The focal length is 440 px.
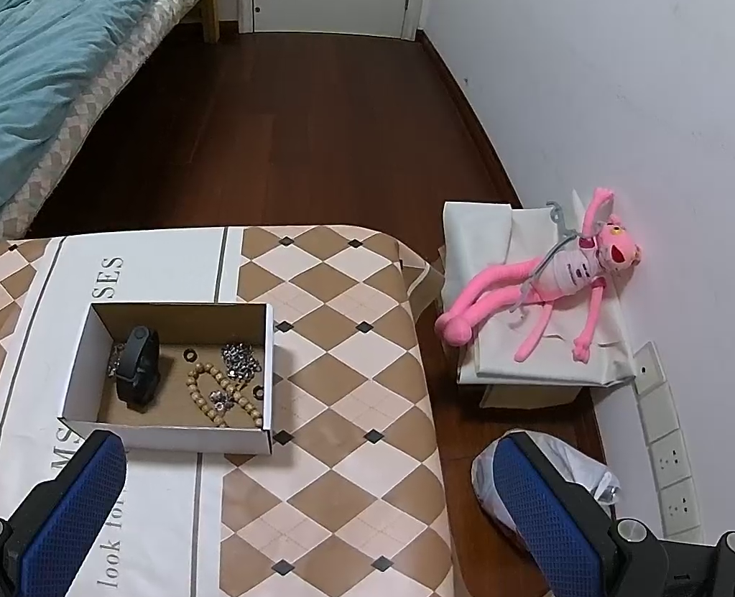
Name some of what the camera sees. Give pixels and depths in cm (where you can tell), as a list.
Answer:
- pink plush toy (564, 273): 80.4 cm
- white cardboard box (79, 366): 32.8 cm
- wooden bead bracelet (208, 388)
- black watch (138, 366): 35.3 cm

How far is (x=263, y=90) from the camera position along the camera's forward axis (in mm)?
1593

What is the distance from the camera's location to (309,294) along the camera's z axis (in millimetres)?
483

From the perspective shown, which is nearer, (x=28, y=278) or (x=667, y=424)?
(x=28, y=278)

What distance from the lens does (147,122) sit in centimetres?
139.3

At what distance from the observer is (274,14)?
1.914 metres

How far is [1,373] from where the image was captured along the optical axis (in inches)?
14.12

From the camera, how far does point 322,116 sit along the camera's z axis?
1.514 meters

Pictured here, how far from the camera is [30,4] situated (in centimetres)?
88.3

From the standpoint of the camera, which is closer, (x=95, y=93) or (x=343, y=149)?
(x=95, y=93)

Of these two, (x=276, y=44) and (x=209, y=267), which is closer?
(x=209, y=267)

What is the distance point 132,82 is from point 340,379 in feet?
5.970

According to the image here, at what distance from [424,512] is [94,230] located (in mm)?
1142

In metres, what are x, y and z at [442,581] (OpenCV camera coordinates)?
(0.073, 0.240, 0.321)

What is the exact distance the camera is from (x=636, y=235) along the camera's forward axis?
28.94 inches

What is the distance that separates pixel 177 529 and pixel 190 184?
111.6 centimetres

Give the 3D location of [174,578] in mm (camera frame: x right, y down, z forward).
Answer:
(-154, 236, 290)

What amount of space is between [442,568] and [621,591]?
13.00 inches
